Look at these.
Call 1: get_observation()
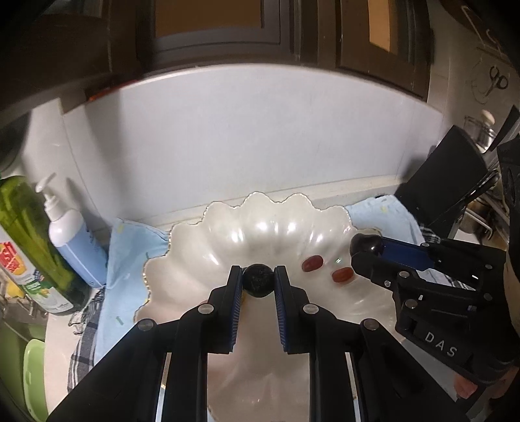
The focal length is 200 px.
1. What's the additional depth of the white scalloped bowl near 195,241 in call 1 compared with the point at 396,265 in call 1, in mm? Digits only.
142
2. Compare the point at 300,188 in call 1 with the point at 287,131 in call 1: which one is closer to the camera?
point at 287,131 in call 1
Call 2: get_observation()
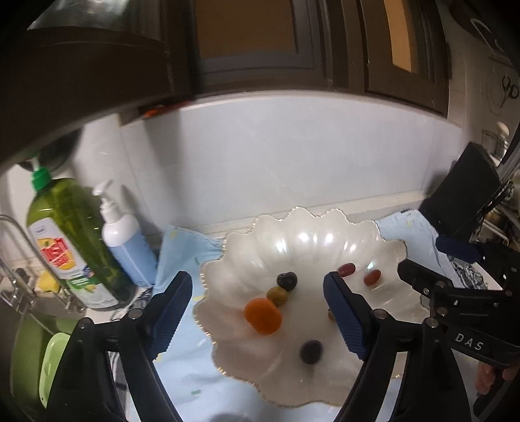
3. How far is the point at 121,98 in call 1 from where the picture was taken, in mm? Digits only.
152
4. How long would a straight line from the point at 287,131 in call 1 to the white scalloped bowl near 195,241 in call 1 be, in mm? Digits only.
189
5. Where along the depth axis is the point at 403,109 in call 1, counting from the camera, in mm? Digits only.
265
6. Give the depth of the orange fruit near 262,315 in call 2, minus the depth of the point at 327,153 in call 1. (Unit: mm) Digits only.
-88
